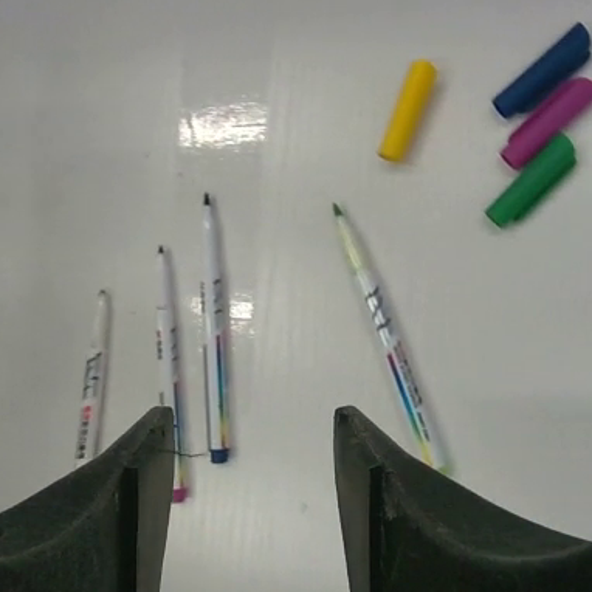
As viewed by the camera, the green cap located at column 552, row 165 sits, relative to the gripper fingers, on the right.
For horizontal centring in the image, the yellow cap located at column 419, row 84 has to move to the left.
